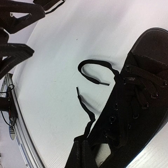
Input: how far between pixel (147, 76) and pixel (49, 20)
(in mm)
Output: Best guess: 430mm.
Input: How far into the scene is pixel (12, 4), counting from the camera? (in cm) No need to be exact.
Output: Its depth is about 9cm.
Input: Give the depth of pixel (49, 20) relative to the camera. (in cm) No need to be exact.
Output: Its depth is about 41cm.
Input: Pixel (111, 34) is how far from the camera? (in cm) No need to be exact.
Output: About 22cm from the camera.
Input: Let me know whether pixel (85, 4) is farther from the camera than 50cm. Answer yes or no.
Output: No.
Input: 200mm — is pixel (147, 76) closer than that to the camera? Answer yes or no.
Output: Yes.
